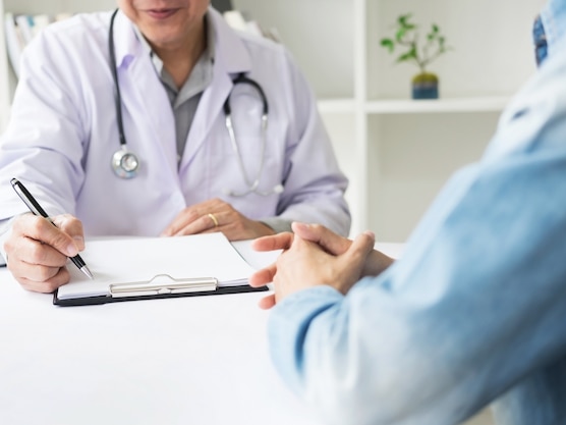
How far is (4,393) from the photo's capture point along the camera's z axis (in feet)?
2.71

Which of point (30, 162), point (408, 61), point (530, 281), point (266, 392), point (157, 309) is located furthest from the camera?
point (408, 61)

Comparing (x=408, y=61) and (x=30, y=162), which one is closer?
(x=30, y=162)

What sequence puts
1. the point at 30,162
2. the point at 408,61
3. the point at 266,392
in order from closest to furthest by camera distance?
the point at 266,392
the point at 30,162
the point at 408,61

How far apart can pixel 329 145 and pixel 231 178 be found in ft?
0.86

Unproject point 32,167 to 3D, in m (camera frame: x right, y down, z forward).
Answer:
(-0.45, -0.08, 1.58)

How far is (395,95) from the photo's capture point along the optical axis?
3012 mm

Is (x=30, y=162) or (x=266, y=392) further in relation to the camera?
(x=30, y=162)

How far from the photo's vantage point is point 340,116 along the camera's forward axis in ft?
10.2

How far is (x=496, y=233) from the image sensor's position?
533 mm

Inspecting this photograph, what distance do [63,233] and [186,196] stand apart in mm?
630

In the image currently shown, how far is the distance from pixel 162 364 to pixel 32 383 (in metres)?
0.13

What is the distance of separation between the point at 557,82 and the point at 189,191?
4.35 feet

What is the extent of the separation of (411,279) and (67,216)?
831 mm

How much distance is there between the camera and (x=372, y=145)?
9.34 feet

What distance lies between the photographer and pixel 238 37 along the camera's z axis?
1965 mm

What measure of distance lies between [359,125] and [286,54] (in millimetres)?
758

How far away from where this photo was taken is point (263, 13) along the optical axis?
303 centimetres

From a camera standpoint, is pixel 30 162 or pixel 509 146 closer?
pixel 509 146

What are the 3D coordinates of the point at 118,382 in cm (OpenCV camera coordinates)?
(-16, 16, 84)

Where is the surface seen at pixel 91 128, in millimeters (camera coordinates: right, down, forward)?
(-378, -164, 1741)

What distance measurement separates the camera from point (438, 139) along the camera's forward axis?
3.06 m

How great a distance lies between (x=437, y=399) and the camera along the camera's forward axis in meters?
0.57
